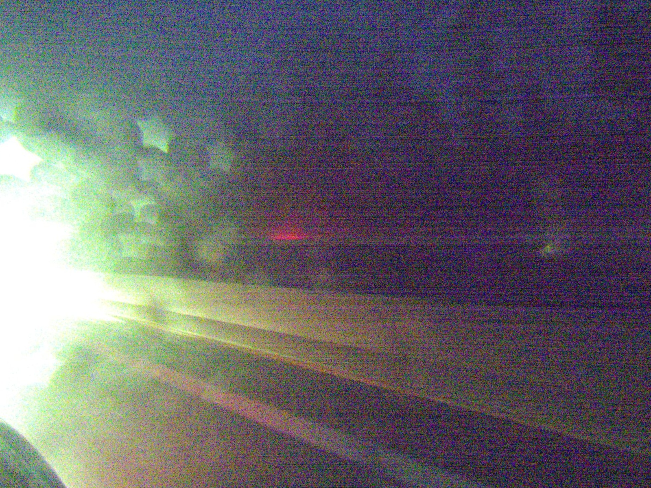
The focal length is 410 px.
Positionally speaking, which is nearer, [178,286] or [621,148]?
[178,286]

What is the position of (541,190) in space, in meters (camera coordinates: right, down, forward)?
(11.99, -2.87, 22.05)

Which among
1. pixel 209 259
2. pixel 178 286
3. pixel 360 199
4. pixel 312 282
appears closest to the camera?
pixel 312 282

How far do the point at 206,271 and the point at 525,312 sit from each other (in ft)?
20.8

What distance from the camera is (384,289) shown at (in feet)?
15.8

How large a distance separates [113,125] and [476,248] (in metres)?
4.83

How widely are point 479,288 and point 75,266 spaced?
1216 centimetres

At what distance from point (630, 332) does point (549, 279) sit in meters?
1.21

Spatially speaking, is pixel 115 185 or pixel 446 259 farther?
pixel 446 259

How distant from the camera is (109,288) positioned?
9655 millimetres

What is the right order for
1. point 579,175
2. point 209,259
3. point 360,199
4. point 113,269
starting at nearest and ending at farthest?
point 209,259, point 113,269, point 579,175, point 360,199

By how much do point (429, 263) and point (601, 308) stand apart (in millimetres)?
2472

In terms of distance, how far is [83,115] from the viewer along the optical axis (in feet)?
4.29

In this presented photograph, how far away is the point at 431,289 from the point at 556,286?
1.24 metres

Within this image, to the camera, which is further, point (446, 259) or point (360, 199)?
point (360, 199)

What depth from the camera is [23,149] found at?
1.25 metres

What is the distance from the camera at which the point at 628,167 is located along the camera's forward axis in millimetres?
32615

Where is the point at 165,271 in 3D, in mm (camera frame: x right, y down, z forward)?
(-3426, 571, 8871)

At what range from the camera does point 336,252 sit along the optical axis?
6.84 meters

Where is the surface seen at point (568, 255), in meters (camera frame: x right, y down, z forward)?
(2.74, 0.13, 4.48)

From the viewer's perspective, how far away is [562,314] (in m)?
3.29

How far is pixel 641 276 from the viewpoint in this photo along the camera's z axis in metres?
3.79

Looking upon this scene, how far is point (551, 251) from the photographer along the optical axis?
4702 mm
